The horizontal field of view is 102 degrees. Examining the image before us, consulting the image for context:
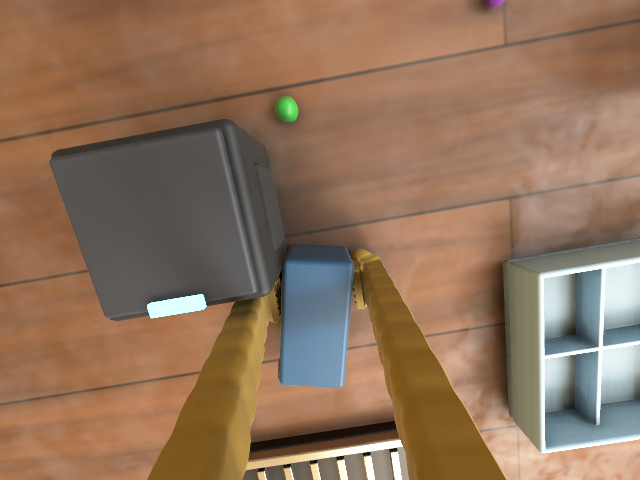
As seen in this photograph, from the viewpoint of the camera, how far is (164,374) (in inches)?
10.24

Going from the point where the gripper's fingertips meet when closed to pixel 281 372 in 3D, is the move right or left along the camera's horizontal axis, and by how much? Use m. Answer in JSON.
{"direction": "left", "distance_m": 0.024}

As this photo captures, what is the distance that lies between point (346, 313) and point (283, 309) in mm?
45

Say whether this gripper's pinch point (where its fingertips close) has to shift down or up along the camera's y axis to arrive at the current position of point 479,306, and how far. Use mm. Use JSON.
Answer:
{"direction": "down", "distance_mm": 28}

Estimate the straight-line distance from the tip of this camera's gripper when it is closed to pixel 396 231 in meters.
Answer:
0.09

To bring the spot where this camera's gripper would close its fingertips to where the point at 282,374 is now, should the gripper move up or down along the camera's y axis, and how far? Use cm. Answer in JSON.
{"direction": "down", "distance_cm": 6.5}

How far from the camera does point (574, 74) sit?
21.0 cm

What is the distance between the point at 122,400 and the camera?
0.871ft

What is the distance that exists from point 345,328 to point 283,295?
50 millimetres

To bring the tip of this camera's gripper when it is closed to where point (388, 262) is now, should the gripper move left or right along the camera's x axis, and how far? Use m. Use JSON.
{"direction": "right", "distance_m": 0.067}

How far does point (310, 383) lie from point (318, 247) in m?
0.10

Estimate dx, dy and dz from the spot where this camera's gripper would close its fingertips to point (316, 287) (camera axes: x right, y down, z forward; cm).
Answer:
(0.2, -0.3, -5.0)

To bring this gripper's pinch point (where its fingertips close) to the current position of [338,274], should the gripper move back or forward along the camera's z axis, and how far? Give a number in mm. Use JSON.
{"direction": "back", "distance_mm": 52}

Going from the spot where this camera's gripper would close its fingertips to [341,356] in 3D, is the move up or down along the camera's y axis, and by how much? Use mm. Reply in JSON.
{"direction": "down", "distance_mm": 50}

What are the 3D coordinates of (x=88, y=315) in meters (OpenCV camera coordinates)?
(-0.219, 0.071, 0.247)

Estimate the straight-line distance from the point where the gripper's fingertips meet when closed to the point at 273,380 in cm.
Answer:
11.8

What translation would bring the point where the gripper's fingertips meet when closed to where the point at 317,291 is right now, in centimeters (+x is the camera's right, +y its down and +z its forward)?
(0.2, 0.0, -4.9)

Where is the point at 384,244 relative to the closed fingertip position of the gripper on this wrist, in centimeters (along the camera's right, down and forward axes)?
(6.2, -3.2, 0.5)

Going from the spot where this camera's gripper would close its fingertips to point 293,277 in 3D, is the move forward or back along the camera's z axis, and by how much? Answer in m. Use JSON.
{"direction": "back", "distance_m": 0.051}

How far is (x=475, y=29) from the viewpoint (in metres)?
0.20
